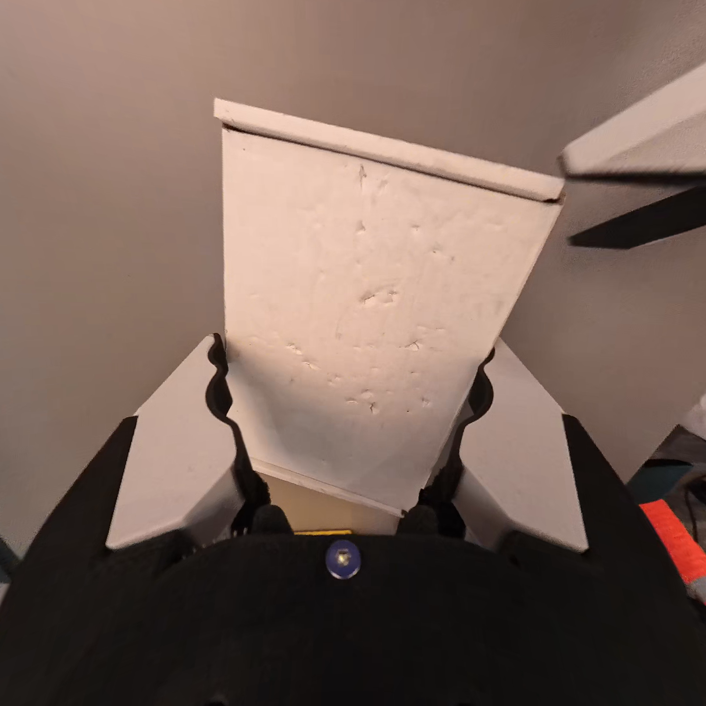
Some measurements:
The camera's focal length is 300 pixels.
Find out if the surface at (181, 475) is farther than 9 cm from the camera
True or false?
Answer: False.
For this image, determine the depth of the surface at (289, 422). I need it in centimetres.
Answer: Around 14 cm.
Between the white mailer box at pixel (366, 290) and the grey table at pixel (95, 191), which is nearer the lens?
Answer: The white mailer box.
need distance the grey table at pixel (95, 191) to the white mailer box at pixel (366, 290)
I need it in centimetres.
Answer: Around 14 cm.
